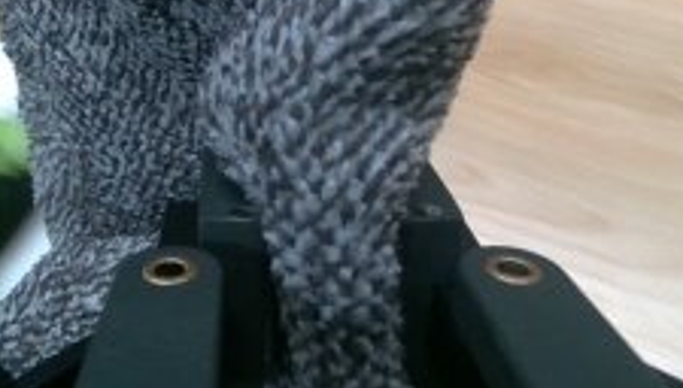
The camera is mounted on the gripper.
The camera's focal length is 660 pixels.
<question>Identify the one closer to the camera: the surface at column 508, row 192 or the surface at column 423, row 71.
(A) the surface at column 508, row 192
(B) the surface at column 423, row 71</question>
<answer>B</answer>
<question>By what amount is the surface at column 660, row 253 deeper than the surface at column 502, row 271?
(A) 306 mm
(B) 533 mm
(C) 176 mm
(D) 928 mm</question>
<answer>C</answer>
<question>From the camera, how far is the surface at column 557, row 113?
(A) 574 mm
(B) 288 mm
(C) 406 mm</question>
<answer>B</answer>
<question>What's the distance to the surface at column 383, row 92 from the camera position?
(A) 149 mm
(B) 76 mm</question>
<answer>B</answer>
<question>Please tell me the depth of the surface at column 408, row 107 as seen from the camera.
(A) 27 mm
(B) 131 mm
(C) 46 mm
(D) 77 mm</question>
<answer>D</answer>
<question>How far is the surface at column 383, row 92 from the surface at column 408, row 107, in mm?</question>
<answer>4 mm</answer>
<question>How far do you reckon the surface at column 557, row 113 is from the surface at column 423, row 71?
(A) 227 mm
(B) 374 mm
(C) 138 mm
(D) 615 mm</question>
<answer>A</answer>
